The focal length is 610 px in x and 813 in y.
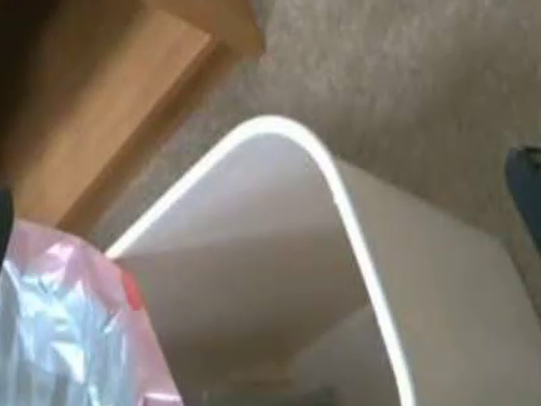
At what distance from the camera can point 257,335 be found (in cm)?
48.8

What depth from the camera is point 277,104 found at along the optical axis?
61.1cm

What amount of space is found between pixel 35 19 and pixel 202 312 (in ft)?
1.529

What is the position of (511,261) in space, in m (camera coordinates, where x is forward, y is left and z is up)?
(0.462, -0.174, -0.030)

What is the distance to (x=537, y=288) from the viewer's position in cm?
45.9

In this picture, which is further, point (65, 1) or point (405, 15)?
point (65, 1)

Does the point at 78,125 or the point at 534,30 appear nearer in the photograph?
the point at 534,30

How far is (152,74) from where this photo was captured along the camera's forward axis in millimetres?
613

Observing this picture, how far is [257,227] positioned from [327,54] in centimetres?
25.4

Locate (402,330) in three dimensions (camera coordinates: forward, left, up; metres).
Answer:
(0.225, -0.046, -0.033)

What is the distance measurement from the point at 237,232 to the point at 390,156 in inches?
8.55

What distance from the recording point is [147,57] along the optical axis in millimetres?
617

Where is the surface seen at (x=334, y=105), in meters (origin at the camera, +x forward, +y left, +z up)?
(0.572, -0.060, 0.069)

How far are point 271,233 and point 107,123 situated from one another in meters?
0.335

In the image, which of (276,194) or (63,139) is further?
(63,139)

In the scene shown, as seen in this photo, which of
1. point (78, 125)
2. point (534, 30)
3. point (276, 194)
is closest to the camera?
point (276, 194)

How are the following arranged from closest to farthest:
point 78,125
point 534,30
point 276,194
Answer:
point 276,194 < point 534,30 < point 78,125

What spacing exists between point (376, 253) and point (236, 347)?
27.5 centimetres

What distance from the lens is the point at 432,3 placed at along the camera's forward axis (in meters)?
0.526

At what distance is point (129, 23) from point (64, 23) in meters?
0.120

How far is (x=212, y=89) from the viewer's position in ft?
2.146

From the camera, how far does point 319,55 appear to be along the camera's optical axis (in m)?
0.586

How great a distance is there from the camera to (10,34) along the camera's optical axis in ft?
2.520
